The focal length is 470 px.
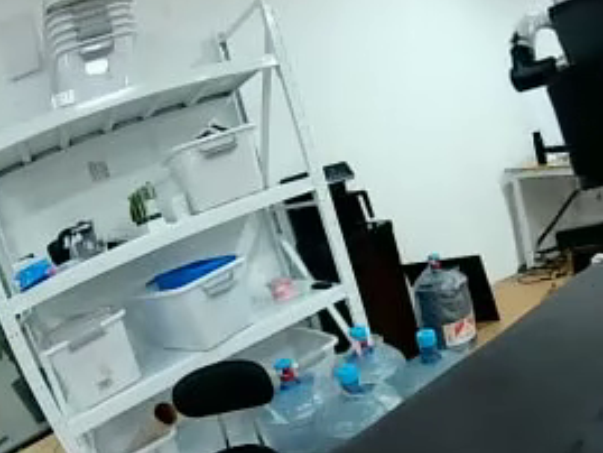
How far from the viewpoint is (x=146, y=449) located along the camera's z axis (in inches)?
51.12

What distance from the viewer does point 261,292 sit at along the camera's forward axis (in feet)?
6.119

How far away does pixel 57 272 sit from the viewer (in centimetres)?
122.6

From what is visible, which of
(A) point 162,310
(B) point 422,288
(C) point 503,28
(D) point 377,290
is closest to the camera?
(A) point 162,310

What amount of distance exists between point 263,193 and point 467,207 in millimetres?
1397

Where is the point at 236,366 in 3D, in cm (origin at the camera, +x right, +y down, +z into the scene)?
(-17.5, 35.9, 118.6)

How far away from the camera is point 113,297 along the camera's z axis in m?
1.651

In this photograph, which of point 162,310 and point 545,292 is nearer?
point 162,310

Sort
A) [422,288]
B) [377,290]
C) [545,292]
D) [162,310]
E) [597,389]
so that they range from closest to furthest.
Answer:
[597,389] < [162,310] < [377,290] < [422,288] < [545,292]

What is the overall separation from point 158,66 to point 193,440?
139.5 centimetres

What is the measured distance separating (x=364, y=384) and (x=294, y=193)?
68.1cm

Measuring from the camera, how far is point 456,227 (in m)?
2.482

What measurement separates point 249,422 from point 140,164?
1046mm

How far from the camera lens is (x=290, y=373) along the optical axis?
1392 millimetres

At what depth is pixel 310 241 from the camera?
6.573 feet

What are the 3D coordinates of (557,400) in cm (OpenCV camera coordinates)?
(25.7, 16.7, 40.1)

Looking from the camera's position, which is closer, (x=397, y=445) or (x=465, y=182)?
(x=397, y=445)

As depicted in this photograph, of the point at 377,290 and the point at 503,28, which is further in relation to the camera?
the point at 503,28

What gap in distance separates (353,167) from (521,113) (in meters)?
1.285

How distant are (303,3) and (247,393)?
5.690 feet

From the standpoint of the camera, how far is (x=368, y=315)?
1.919 m

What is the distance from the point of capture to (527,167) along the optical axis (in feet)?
8.370

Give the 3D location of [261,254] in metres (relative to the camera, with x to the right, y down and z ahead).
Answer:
(-0.171, 0.116, 2.005)
